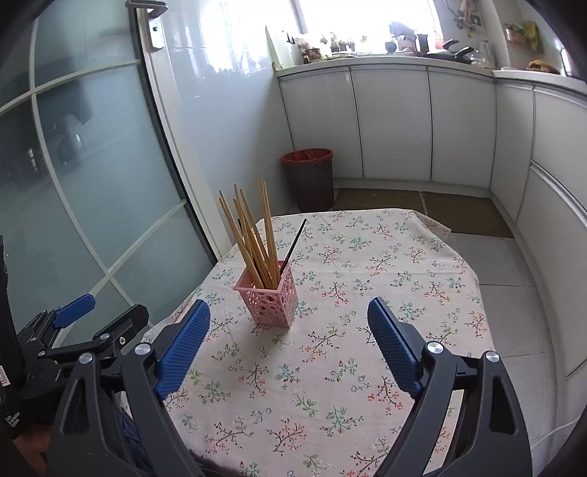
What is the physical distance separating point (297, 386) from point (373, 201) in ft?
3.483

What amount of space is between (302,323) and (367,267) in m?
0.185

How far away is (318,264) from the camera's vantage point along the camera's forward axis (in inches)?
19.53

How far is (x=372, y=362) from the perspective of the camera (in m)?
0.295

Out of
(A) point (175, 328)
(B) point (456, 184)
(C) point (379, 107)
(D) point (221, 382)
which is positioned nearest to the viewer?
(A) point (175, 328)

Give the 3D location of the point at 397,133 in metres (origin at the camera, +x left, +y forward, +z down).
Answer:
(-0.565, 0.980, -0.574)

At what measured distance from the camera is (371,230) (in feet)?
1.780

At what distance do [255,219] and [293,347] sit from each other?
707 millimetres

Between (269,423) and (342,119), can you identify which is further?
(342,119)

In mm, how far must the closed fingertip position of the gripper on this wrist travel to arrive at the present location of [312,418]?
239

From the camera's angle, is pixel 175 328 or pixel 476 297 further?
pixel 476 297

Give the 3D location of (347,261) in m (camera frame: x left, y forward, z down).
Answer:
(-0.128, 0.486, 0.040)

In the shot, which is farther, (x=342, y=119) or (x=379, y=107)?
(x=342, y=119)

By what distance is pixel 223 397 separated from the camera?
0.288 m

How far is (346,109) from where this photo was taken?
1007 millimetres

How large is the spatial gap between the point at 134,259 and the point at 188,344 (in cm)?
38.0

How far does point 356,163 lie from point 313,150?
0.254 m

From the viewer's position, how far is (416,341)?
0.255 ft

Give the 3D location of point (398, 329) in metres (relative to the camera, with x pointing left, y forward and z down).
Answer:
(-0.047, 0.084, 0.037)

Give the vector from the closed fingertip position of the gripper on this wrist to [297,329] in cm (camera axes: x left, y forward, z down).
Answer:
(-1.3, 24.6, 11.4)

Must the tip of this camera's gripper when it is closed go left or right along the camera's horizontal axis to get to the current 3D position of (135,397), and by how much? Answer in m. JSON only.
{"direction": "left", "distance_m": 0.050}

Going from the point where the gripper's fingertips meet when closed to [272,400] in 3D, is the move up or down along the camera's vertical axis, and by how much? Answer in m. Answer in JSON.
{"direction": "down", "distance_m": 0.197}

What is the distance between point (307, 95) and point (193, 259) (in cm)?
103.1

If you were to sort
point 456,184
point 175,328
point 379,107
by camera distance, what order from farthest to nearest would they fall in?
1. point 456,184
2. point 379,107
3. point 175,328

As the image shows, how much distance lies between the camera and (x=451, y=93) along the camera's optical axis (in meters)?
0.713

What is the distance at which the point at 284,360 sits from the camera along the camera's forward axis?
33.1 cm

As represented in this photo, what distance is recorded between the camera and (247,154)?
0.878m
